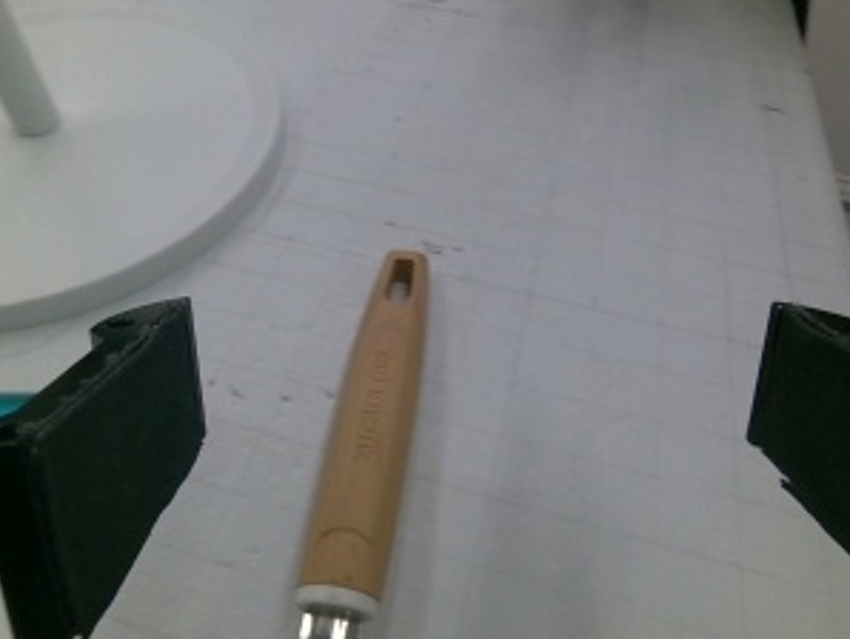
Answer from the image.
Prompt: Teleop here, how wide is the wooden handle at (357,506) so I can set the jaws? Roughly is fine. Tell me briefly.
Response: I'd estimate 2cm.

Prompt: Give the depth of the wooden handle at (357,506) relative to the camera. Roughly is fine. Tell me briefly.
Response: It's about 16cm away.

